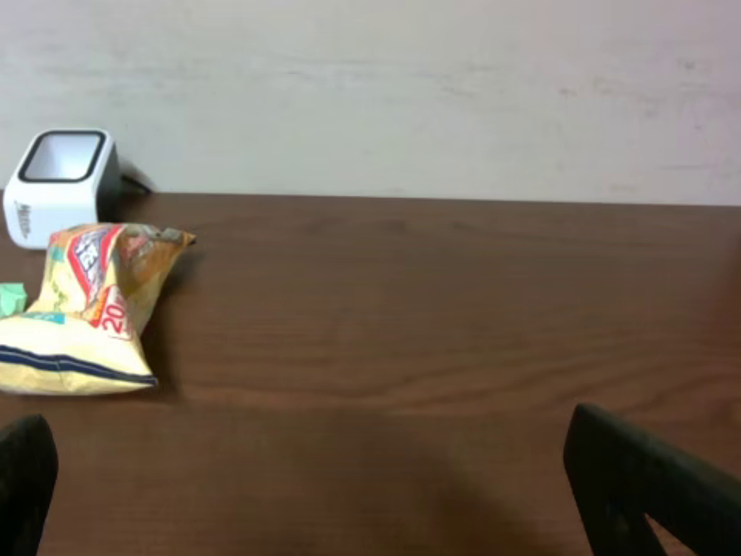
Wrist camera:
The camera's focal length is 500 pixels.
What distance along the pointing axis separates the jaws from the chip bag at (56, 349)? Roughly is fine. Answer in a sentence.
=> Measured along the approach axis, the fingertips are short of the chip bag at (56, 349) by 17 centimeters.
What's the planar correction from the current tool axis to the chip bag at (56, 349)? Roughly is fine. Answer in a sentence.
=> The sideways and vertical offset from the gripper's axis to the chip bag at (56, 349) is 14 centimeters to the left and 9 centimeters down.
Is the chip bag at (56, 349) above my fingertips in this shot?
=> Yes.
